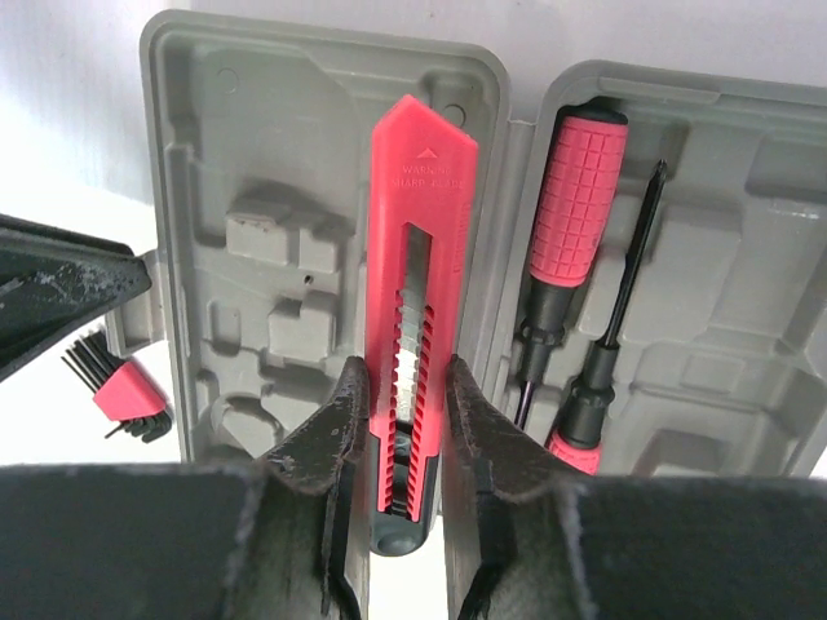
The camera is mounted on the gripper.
- Looking at a transparency of this image from the side where it reads correctly, is the thin screwdriver at pixel column 575, row 438 to the left or right?
A: left
B: right
- B
- The red-handled screwdriver at pixel column 587, row 155 would fall on which page of a book spread, left or right, if the image is printed mirrored?
A: left
B: right
- A
- Should the camera pan left to bring the thin screwdriver at pixel column 575, row 438 to the centre of the shot?
A: yes
B: no
- B
- If the robot collected items in top-down order as shown in the photo, which of the thin screwdriver at pixel column 575, row 438 or the red-handled screwdriver at pixel column 587, row 155 would be collected later?
A: the thin screwdriver
B: the red-handled screwdriver
- A
